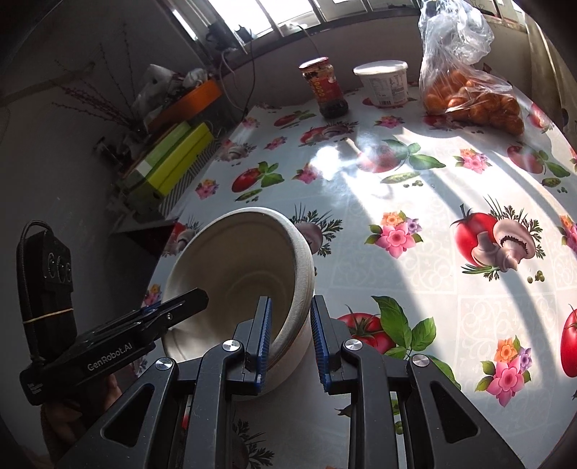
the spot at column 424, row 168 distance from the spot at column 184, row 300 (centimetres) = 30
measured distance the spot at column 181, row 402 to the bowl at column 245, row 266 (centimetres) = 13
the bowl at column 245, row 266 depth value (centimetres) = 19
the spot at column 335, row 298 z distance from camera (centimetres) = 20
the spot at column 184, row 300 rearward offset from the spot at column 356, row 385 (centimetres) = 9
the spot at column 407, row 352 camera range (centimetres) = 14
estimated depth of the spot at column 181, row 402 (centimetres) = 6
